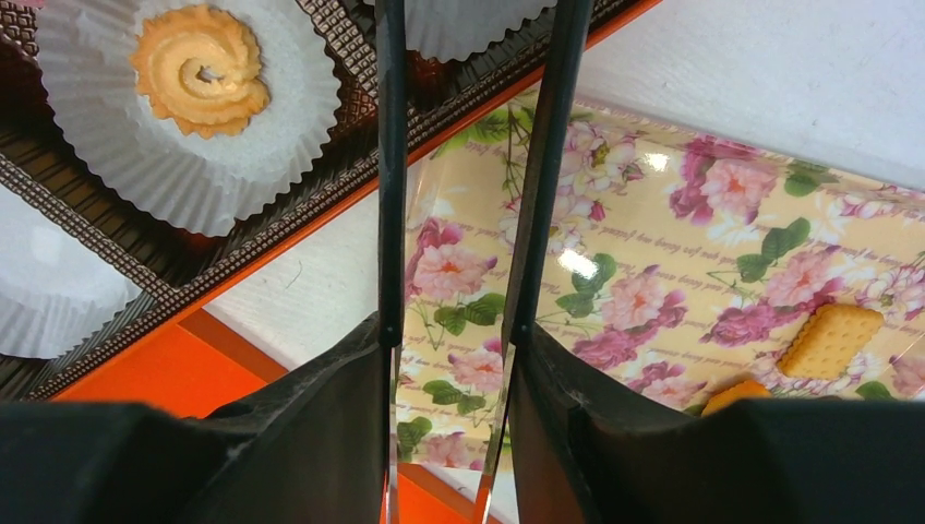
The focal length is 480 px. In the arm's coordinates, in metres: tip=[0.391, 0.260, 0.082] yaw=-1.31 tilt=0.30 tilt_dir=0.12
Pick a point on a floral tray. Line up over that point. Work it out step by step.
Floral tray: pixel (715, 235)
Where the gripper would land: (445, 224)
Offset right in the image ≈ 0.120 m
Offset up in the image ≈ -0.007 m
Image right, in the arm's axes = (cos(yaw), sin(yaw)) = (cos(-1.31), sin(-1.31)) = (0.258, -0.966)
Image up, in the arm's axes = (-sin(yaw), cos(yaw)) = (0.966, 0.258)
Move = offset right * image right + offset up * image up = 0.120 * (0.258, -0.966) + (-0.007) * (0.966, 0.258) = (0.024, -0.118) m
Target = tip + move = (0.391, 0.260) + (0.024, -0.118) = (0.415, 0.142) m
Length of the move = sqrt(0.024^2 + (-0.118)^2) = 0.120 m
Lined up to begin with (within 0.02 m)? 0.120 >= 0.02, so no
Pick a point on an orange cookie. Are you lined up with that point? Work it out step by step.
Orange cookie: pixel (197, 55)
Where the gripper would land: (445, 224)
Offset right in the image ≈ -0.079 m
Offset up in the image ≈ 0.070 m
Image right, in the arm's axes = (cos(yaw), sin(yaw)) = (cos(-1.31), sin(-1.31)) = (0.258, -0.966)
Image up, in the arm's axes = (-sin(yaw), cos(yaw)) = (0.966, 0.258)
Move = offset right * image right + offset up * image up = -0.079 * (0.258, -0.966) + 0.070 * (0.966, 0.258) = (0.047, 0.094) m
Target = tip + move = (0.391, 0.260) + (0.047, 0.094) = (0.438, 0.354) m
Length of the move = sqrt(0.047^2 + 0.094^2) = 0.105 m
Lined up (within 0.02 m)? 0.105 >= 0.02, so no
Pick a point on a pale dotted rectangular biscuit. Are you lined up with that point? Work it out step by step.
Pale dotted rectangular biscuit: pixel (839, 328)
Where the gripper would land: (445, 224)
Offset right in the image ≈ 0.196 m
Offset up in the image ≈ -0.057 m
Image right, in the arm's axes = (cos(yaw), sin(yaw)) = (cos(-1.31), sin(-1.31)) = (0.258, -0.966)
Image up, in the arm's axes = (-sin(yaw), cos(yaw)) = (0.966, 0.258)
Move = offset right * image right + offset up * image up = 0.196 * (0.258, -0.966) + (-0.057) * (0.966, 0.258) = (-0.004, -0.204) m
Target = tip + move = (0.391, 0.260) + (-0.004, -0.204) = (0.387, 0.056) m
Length of the move = sqrt((-0.004)^2 + (-0.204)^2) = 0.204 m
Lined up (within 0.02 m)? 0.204 >= 0.02, so no
